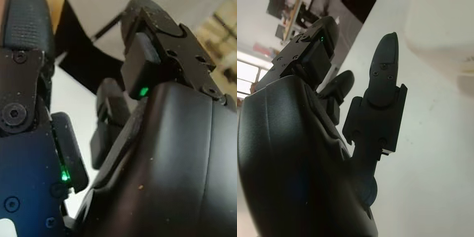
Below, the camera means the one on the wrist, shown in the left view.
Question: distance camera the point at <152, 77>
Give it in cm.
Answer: 10.2 centimetres

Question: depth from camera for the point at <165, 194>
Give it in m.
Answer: 0.061 metres

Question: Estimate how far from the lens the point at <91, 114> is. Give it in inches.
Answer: 17.6 inches

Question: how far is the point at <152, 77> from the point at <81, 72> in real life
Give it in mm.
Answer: 477 millimetres

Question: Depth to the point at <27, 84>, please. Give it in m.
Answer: 0.076 metres

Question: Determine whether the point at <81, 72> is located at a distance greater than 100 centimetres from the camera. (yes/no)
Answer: No

